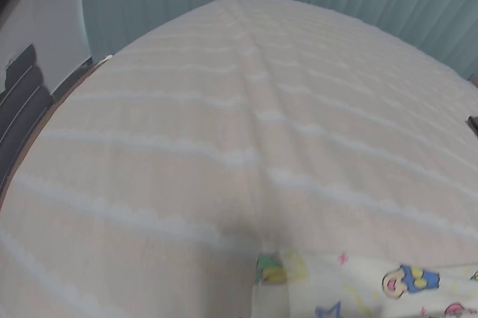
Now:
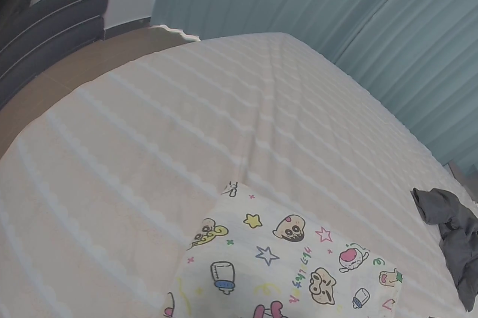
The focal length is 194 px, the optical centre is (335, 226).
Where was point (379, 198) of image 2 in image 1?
[445, 141]
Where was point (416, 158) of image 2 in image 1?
[447, 80]
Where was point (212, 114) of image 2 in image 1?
[174, 105]
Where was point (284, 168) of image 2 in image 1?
[319, 141]
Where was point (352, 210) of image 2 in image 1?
[429, 171]
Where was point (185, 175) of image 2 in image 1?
[162, 227]
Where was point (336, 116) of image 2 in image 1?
[345, 51]
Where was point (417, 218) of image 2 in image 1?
out of view
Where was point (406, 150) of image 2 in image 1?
[434, 73]
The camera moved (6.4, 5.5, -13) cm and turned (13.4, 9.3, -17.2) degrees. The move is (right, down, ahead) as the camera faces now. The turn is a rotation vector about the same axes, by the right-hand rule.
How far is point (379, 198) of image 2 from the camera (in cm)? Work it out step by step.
Match in image 1: (445, 141)
Lens distortion: too large to triangulate
Depth ≈ 50.5 cm
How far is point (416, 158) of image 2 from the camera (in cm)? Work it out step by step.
Match in image 1: (447, 80)
Lens distortion: too large to triangulate
Depth ≈ 93.3 cm
